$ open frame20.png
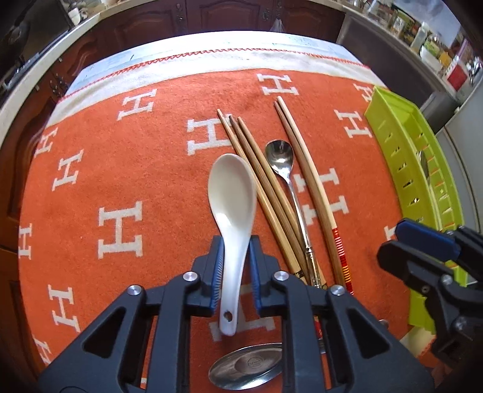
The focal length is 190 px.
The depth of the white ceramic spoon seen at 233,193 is 13.1 centimeters.
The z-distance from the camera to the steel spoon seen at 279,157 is 15.1 centimeters.
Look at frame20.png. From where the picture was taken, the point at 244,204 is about 12.5 centimeters away.
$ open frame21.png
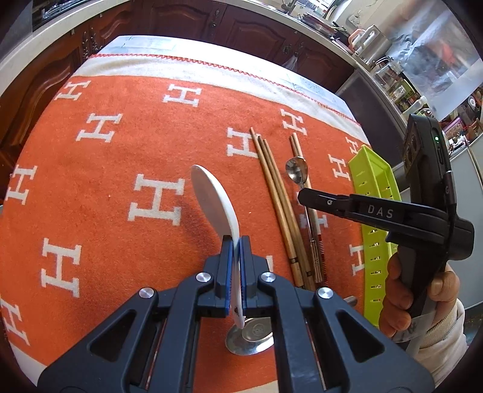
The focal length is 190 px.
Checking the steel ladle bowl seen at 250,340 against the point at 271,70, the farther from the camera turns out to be the point at 271,70.
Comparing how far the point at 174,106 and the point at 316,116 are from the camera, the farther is the point at 316,116.
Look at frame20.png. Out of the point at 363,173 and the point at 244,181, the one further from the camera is the point at 363,173.
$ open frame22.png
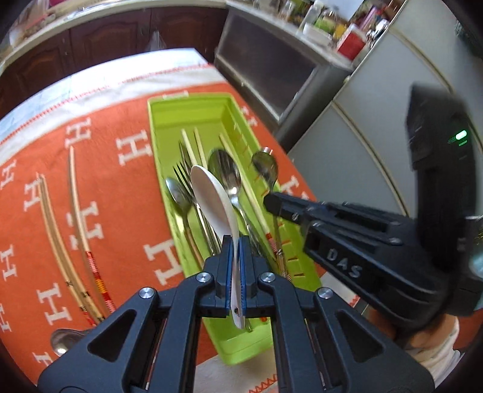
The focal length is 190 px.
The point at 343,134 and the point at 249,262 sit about 56.3 centimeters from each other.
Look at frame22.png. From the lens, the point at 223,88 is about 33.0 centimeters away.
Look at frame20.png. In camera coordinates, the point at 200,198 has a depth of 14.2 centimeters.
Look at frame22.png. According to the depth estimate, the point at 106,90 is 25.0 centimeters from the camera.
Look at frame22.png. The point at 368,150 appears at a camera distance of 43.8 centimeters.
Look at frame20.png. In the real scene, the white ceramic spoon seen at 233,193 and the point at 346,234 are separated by 10.2 centimeters, point to point.
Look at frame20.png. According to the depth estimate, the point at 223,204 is 13.5 centimeters from the camera.
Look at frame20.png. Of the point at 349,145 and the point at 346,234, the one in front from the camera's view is the point at 346,234.
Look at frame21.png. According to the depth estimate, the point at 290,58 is 72.3 centimeters from the camera.
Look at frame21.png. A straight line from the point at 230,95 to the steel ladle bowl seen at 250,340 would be 30.1 centimeters long.
